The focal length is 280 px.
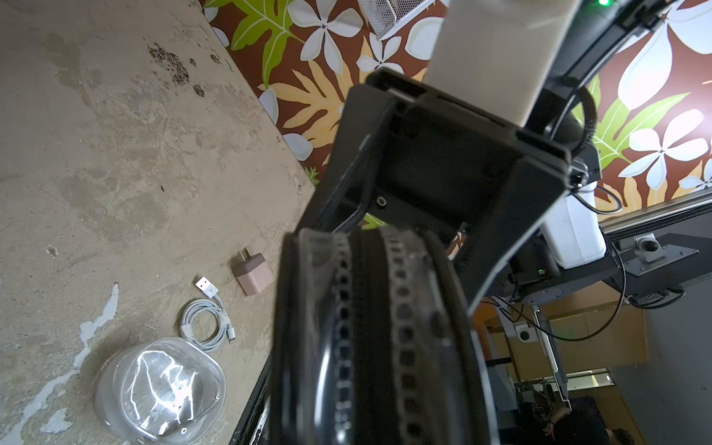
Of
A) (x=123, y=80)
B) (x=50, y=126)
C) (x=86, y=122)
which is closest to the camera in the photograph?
(x=50, y=126)

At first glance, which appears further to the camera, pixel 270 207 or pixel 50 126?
pixel 270 207

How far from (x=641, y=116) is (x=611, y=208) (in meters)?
0.191

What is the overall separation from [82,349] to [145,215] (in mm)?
135

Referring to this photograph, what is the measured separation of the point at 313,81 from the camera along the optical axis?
62.7 centimetres

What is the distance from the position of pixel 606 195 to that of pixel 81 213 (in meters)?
0.884

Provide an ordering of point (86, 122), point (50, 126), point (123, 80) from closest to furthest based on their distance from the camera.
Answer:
point (50, 126), point (86, 122), point (123, 80)

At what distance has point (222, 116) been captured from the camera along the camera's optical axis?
49.4 centimetres

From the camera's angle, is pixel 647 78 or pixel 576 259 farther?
pixel 647 78

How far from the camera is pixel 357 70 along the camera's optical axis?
596 mm

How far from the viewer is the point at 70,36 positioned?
33.4cm

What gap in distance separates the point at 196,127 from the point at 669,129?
849 millimetres

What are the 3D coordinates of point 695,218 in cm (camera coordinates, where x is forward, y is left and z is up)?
(57.3, -73.3, 0.8)

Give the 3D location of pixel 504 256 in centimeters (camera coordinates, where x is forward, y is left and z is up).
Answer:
(10.8, -5.8, -1.3)

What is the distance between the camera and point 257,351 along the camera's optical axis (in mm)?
401

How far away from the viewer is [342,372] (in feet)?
0.197

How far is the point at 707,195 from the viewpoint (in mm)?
548

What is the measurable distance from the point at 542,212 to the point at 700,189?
80.8 cm

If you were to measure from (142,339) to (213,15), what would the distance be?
0.599m

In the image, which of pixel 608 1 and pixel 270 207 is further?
pixel 270 207

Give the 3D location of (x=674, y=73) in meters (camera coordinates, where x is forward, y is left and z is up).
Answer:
(0.478, -0.566, 0.247)

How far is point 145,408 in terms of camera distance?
0.250 metres

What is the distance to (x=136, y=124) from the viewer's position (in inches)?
14.33
